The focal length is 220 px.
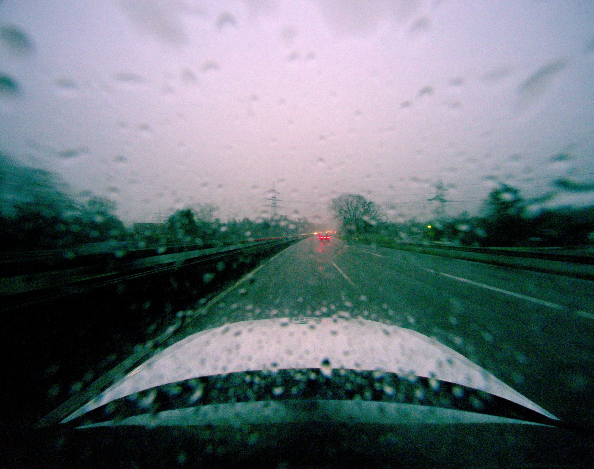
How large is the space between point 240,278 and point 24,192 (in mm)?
20629

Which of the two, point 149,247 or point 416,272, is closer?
point 149,247

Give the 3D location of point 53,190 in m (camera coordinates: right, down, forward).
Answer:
(-19.77, -3.37, 17.78)

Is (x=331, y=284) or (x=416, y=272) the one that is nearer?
(x=331, y=284)

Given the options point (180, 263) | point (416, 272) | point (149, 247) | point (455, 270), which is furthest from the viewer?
point (455, 270)

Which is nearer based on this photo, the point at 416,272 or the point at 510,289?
the point at 510,289

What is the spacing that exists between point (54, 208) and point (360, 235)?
43791mm

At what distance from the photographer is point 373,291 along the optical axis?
19.5 feet

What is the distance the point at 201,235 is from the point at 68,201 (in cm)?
2687

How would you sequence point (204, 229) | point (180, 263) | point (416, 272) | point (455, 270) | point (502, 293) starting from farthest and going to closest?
point (204, 229) > point (455, 270) > point (416, 272) > point (180, 263) > point (502, 293)

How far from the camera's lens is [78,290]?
357 centimetres

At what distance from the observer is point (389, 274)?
8.34 meters

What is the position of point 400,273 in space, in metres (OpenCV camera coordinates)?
(3.83, 1.54, 8.58)

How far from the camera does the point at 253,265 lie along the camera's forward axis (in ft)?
35.8

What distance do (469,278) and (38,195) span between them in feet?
89.1

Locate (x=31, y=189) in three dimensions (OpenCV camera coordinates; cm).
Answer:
(-1978, -318, 1631)

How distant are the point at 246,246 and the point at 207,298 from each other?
27.9 ft

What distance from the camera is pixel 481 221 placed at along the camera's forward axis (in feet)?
154

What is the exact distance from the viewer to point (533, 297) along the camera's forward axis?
17.7ft

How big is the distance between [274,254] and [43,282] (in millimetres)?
13393

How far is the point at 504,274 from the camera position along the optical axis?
325 inches

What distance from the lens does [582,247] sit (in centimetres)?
3201

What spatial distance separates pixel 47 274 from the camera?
10.4ft
